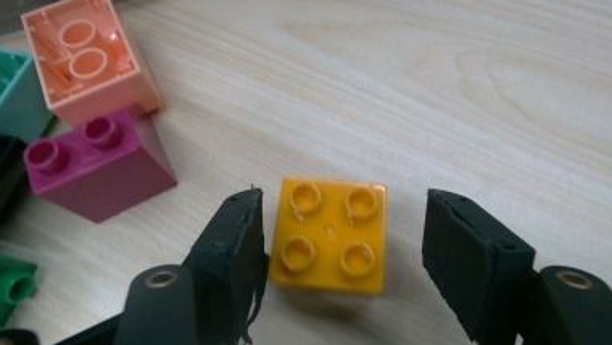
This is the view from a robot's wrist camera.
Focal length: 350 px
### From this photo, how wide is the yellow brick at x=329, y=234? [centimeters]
about 3.3cm

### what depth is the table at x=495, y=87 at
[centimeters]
about 14.1cm

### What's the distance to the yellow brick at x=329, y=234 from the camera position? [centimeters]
about 10.6cm

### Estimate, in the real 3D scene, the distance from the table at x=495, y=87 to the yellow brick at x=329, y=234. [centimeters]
about 9.5cm

